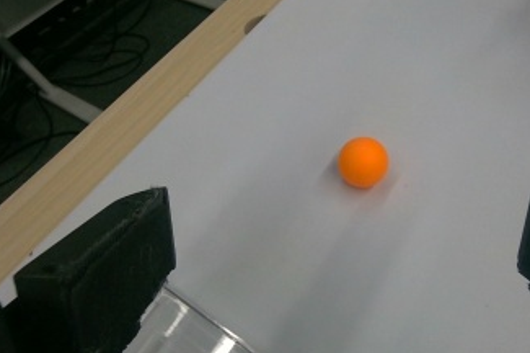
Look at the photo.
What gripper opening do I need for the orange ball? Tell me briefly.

Around 0.038 m, I'd say.

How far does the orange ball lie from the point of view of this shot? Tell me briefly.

It's roughly 0.274 m from the lens.

